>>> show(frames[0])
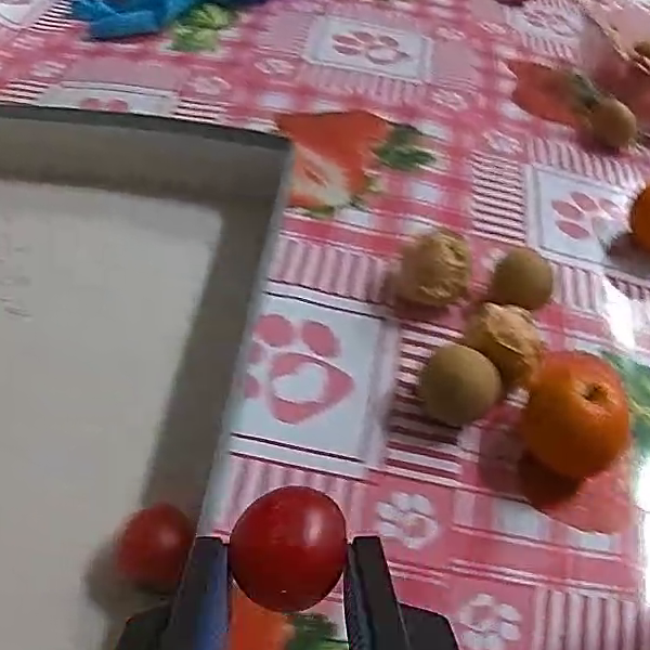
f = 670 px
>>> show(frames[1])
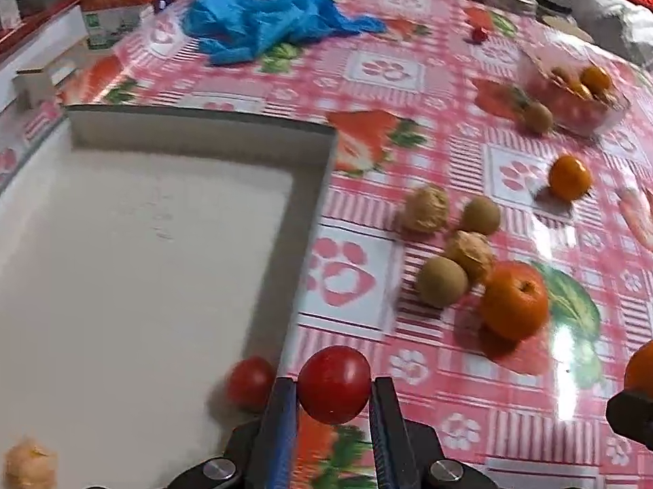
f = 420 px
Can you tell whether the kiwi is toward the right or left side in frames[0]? right
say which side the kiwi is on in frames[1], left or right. right
